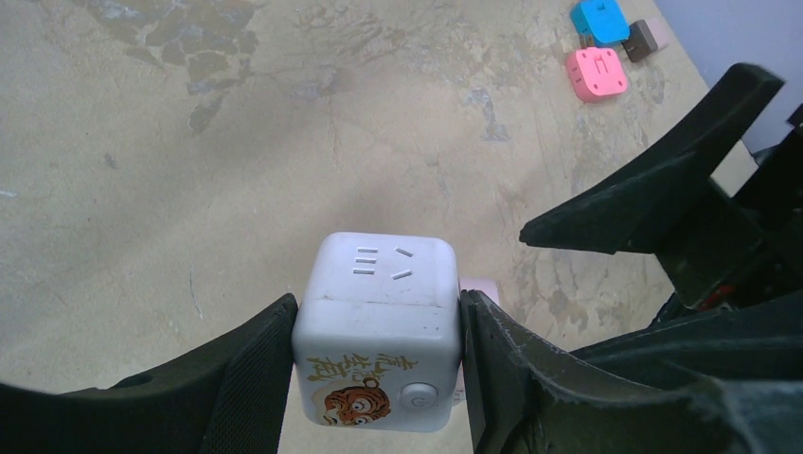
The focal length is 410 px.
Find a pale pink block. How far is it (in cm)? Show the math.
Position in the image: (597, 78)
Endpoints: (588, 48), (604, 98)
Span in the image = √((604 − 588)² + (98 − 48)²) = 52 px
True span ≈ 5.8 cm
Depth = focal length × true span ÷ span in the image = 410 × 5.8 ÷ 52 = 45.7 cm
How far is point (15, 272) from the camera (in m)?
0.225
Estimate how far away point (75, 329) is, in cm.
23.0
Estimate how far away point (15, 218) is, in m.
0.230
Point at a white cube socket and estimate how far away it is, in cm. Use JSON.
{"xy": [377, 345], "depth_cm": 12.7}
